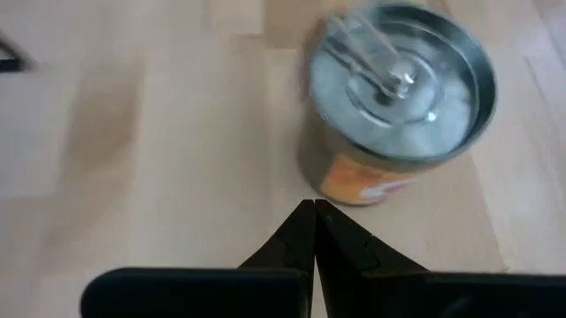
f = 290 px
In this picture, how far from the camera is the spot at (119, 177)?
7.5 inches
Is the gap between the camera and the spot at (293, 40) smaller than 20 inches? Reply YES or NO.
YES
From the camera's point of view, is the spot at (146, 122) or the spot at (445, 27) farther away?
the spot at (146, 122)
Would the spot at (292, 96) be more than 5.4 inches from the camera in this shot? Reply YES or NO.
YES
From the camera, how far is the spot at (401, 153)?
4.5 inches
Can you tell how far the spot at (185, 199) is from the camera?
7.4 inches
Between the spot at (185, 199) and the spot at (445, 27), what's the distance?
6.8 inches
